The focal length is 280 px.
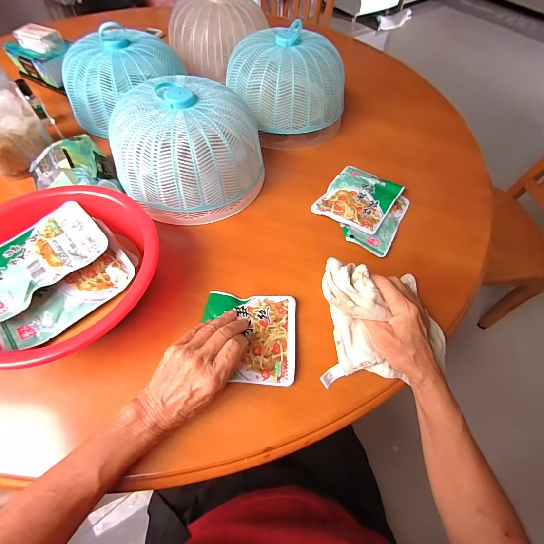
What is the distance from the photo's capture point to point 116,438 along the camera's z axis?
0.257 m

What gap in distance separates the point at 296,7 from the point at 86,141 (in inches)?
61.47

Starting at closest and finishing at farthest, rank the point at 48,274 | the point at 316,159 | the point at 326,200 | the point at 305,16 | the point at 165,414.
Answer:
1. the point at 165,414
2. the point at 48,274
3. the point at 326,200
4. the point at 316,159
5. the point at 305,16

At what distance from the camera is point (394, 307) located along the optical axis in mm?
320

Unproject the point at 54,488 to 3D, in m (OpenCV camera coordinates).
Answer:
(-0.178, 0.177, 0.229)

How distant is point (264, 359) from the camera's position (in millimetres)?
336

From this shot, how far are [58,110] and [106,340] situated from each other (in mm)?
613

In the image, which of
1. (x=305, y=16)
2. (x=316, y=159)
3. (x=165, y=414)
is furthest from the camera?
(x=305, y=16)

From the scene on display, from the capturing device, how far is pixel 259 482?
1.448ft

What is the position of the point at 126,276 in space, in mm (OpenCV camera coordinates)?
(-176, 5, 339)

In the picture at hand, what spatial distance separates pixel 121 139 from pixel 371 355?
437 millimetres

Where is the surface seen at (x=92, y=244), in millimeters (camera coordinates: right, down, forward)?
(-217, -33, 338)

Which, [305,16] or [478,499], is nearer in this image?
[478,499]

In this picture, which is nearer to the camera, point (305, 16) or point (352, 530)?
point (352, 530)

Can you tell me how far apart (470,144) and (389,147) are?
150 millimetres

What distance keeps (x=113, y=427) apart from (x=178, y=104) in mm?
404

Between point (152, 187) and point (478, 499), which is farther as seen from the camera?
point (152, 187)

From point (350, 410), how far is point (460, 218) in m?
0.367

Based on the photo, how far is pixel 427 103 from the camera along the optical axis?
0.576 m

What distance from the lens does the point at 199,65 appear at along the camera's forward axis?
611 mm

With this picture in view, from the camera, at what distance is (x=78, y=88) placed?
0.500 m

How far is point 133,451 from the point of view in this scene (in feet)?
0.840

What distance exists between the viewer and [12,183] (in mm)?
496
